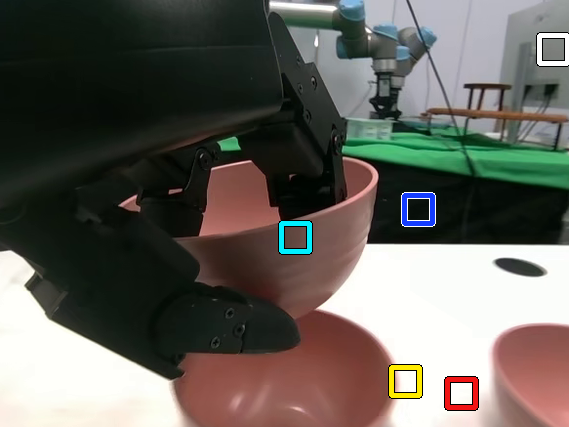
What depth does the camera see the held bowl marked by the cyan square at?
13.0 centimeters
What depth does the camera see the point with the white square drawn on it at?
128.6 centimeters
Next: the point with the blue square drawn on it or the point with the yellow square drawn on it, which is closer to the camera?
The point with the yellow square drawn on it
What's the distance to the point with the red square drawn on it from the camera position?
27.1 centimeters
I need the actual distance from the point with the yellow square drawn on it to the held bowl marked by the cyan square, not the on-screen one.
20.7 centimeters
